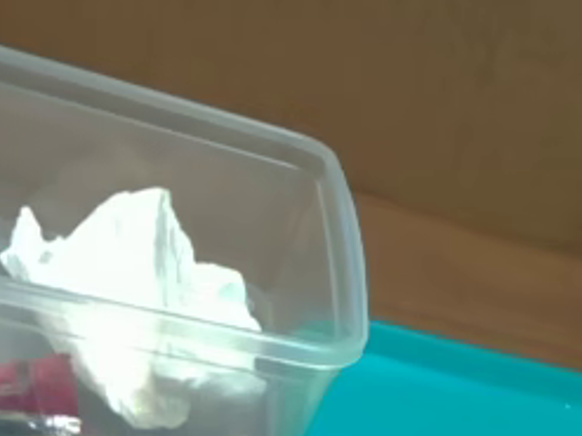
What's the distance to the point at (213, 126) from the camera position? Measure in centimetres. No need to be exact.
39
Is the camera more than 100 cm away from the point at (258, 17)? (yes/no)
No.
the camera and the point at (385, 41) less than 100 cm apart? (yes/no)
Yes.
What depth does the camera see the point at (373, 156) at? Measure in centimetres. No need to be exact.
62
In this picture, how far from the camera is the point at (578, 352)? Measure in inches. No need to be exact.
20
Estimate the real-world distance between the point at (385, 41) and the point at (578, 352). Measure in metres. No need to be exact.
0.26
